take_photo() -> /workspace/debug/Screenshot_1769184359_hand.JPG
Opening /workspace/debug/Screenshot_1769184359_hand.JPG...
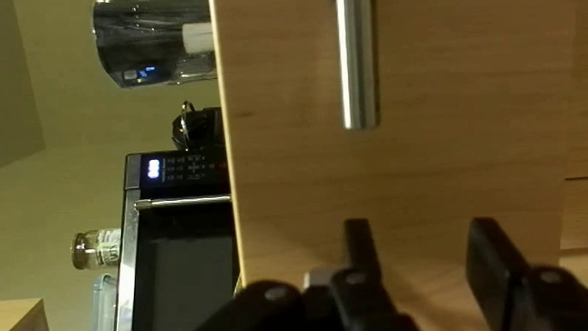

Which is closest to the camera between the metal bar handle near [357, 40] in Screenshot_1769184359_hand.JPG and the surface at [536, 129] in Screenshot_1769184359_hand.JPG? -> metal bar handle near [357, 40] in Screenshot_1769184359_hand.JPG
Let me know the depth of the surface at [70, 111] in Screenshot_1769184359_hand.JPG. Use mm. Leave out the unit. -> 5118
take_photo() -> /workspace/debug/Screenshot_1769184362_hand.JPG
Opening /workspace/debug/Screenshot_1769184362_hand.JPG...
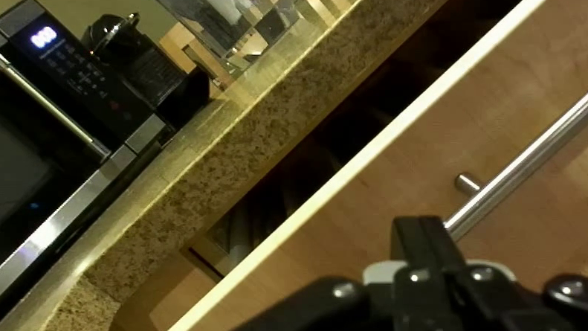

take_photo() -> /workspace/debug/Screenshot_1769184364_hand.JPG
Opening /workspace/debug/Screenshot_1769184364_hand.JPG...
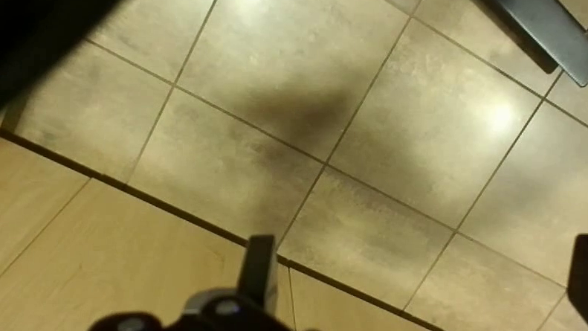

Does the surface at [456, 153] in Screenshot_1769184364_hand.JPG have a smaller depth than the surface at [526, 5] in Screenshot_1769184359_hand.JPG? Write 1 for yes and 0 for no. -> 0
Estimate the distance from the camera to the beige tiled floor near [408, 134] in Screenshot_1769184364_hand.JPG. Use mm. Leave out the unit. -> 1183
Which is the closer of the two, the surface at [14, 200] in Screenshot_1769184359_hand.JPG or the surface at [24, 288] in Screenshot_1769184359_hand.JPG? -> surface at [24, 288] in Screenshot_1769184359_hand.JPG
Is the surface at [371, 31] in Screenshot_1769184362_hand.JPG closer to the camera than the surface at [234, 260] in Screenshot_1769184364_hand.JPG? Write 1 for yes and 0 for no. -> 1
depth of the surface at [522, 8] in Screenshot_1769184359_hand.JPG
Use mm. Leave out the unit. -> 169
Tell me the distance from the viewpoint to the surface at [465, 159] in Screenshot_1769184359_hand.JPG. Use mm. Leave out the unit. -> 182
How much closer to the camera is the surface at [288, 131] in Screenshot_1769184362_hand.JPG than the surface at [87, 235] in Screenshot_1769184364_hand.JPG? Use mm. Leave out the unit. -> 471
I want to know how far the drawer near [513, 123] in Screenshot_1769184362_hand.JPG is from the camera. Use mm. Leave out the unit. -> 269
